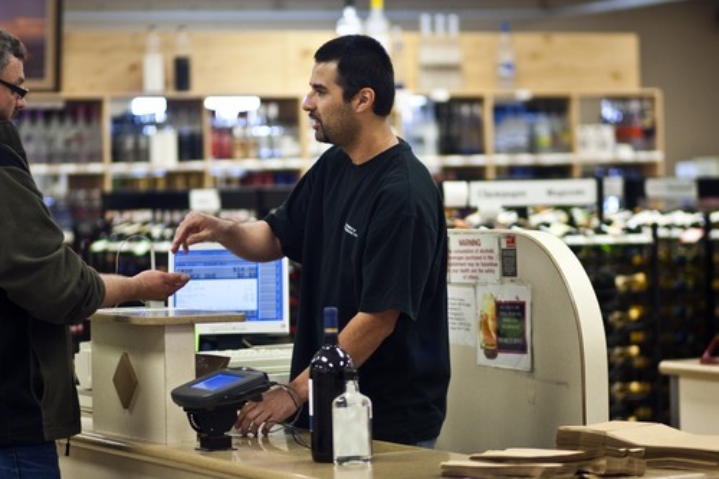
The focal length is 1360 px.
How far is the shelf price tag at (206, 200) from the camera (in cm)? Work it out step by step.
Edge pixels: (188, 200), (221, 200)
Actual size ≈ 17.9 cm
Size in the image = 221 − 188 = 33 px
Distance from the camera = focal length × actual size ÷ size in the image = 1360 × 17.9 ÷ 33 = 737.7 cm
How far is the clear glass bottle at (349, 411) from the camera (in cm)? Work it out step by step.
Edge pixels: (352, 369), (352, 464)
Actual size ≈ 20.4 cm
Size in the image = 464 − 369 = 95 px
Distance from the camera = focal length × actual size ÷ size in the image = 1360 × 20.4 ÷ 95 = 292.0 cm
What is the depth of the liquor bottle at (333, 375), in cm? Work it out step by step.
Edge pixels: (337, 315), (311, 452)
Actual size ≈ 30.6 cm
Size in the image = √((337 − 311)² + (452 − 315)²) = 139 px
Distance from the camera = focal length × actual size ÷ size in the image = 1360 × 30.6 ÷ 139 = 299.4 cm
